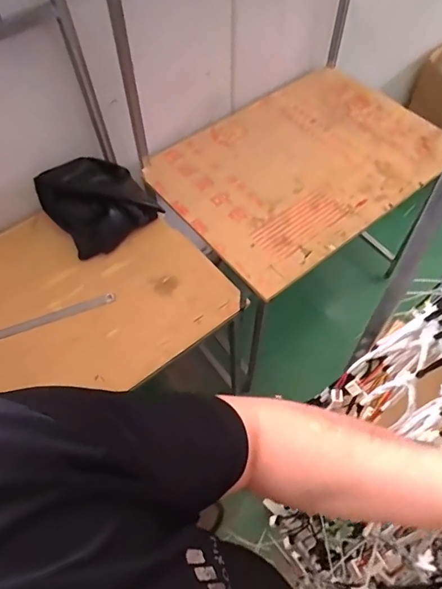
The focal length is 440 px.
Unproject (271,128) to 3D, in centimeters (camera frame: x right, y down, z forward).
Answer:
(16.0, -52.2, 136.8)

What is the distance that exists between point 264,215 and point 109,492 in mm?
1042

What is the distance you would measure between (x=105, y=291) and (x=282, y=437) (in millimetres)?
754

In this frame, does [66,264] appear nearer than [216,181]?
Yes

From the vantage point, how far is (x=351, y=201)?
4.126 feet

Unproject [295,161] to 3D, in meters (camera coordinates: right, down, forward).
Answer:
(0.227, -0.407, 1.327)

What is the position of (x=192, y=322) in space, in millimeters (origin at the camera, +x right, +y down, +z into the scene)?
(-68, 67, 1020)

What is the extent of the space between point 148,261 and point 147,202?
157 mm

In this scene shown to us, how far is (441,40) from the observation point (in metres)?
2.089

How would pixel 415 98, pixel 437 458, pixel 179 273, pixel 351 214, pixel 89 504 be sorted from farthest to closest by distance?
pixel 415 98, pixel 351 214, pixel 179 273, pixel 437 458, pixel 89 504

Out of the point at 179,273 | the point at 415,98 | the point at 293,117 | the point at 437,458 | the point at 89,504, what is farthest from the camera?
the point at 415,98

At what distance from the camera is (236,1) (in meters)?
1.214

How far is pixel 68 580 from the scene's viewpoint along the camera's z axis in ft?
0.677

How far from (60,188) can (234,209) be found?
1.515 ft

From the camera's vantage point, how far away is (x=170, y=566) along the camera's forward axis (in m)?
0.257

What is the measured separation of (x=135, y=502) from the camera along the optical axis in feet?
0.853

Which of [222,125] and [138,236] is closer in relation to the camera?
[138,236]

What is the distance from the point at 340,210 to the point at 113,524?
1121mm

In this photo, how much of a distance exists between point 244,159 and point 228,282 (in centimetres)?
46.9

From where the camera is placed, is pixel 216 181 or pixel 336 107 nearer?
pixel 216 181

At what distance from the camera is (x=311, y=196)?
1.258m

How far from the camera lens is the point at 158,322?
3.376ft

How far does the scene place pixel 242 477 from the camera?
396 millimetres
